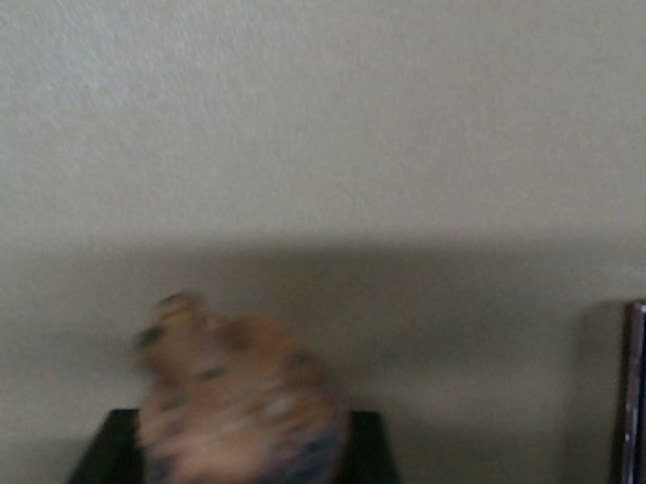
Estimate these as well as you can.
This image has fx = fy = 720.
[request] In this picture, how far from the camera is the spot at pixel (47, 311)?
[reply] Approximately 17.7 cm
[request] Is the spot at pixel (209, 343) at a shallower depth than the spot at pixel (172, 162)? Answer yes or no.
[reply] Yes
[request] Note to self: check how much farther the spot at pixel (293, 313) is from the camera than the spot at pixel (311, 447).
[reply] Approximately 6.0 cm
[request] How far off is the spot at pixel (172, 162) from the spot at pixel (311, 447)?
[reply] Approximately 8.3 cm
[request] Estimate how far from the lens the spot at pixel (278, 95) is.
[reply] Approximately 17.6 cm
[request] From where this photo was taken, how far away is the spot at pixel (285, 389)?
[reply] Approximately 12.4 cm
